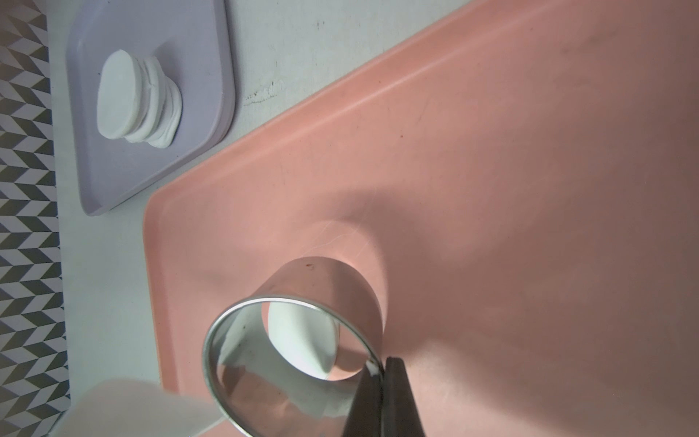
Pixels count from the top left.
(1) Give me the range from the camera to the spot at <510, 399>.
[A] 0.100 m [B] 0.067 m [C] 0.045 m
Solution: A
(2) What is the distance between the camera and the spot at <262, 263>?
[A] 0.085 m [B] 0.163 m
Solution: B
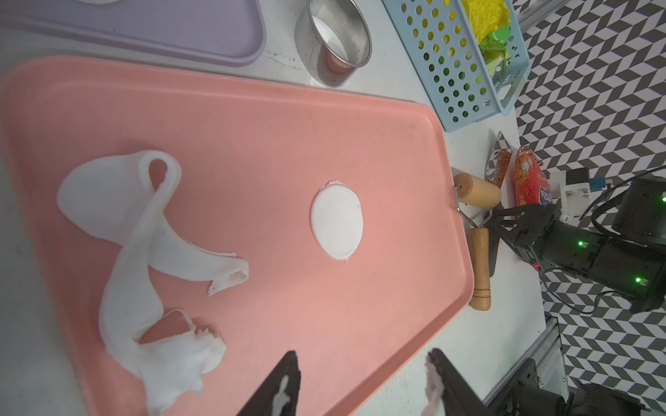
(3) Give me the range from the camera to the salmon-pink plastic tray near <252, 119>.
[A] 0.468 m [B] 0.303 m [C] 0.724 m [D] 0.196 m
Solution: D
(4) What is the distance between the camera and the thin round white dumpling wrapper near <337, 223>?
[A] 0.061 m [B] 0.031 m [C] 0.235 m [D] 0.119 m
Solution: C
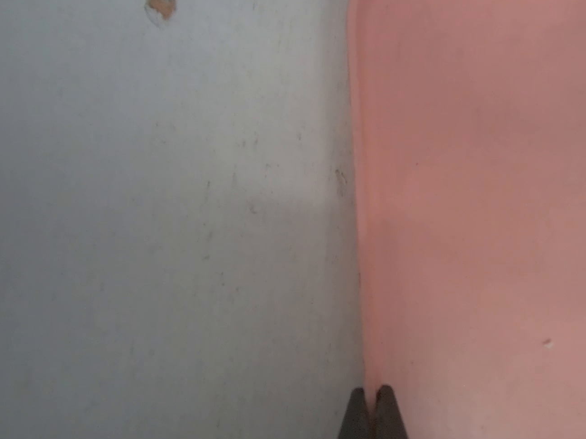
(5) Give me the range from the camera to the pink tray near <532, 119>.
[A] 0.046 m [B] 0.097 m [C] 0.022 m [D] 0.205 m
Solution: B
(6) What is the distance between the camera and the spot at <393, 104>?
[A] 0.104 m [B] 0.049 m
Solution: A
